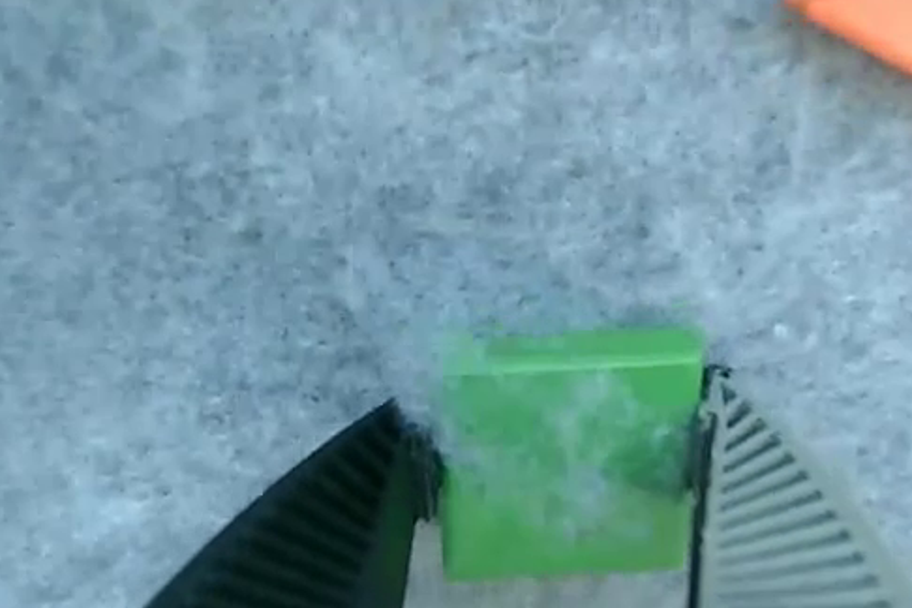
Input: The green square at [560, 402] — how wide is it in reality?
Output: I'd estimate 32 mm.
